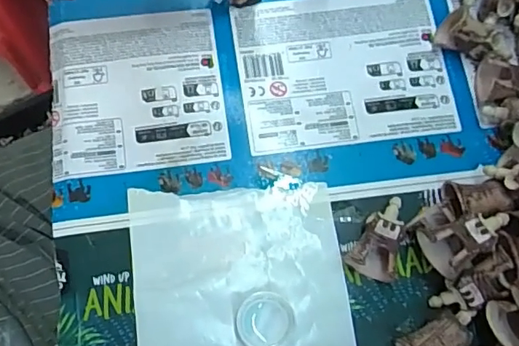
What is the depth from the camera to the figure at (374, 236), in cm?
30.0
